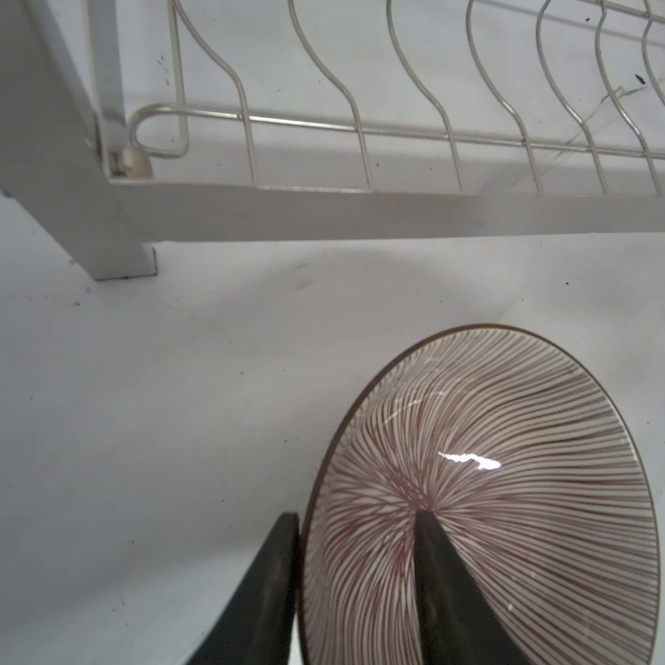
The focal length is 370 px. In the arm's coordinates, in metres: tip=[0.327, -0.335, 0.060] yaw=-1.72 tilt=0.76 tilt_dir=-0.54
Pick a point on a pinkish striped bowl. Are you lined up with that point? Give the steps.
Pinkish striped bowl: pixel (521, 460)
Going straight down, the gripper lands at: (328, 516)
Gap right in the image ≈ 0.070 m
Gap up in the image ≈ 0.014 m
Image right, in the arm's axes = (cos(yaw), sin(yaw)) = (cos(-1.72), sin(-1.72)) = (-0.149, -0.989)
Image up, in the arm's axes = (-sin(yaw), cos(yaw)) = (0.989, -0.149)
Move = gap right × image right + gap up × image up = 0.070 × (-0.149, -0.989) + 0.014 × (0.989, -0.149) = (0.003, -0.071) m
New position = tip + move = (0.327, -0.335) + (0.003, -0.071) = (0.330, -0.406) m
Distance to move = √(0.003² + (-0.071)²) = 0.071 m
Lined up (within 0.02 m)? 0.071 ≥ 0.02, so no
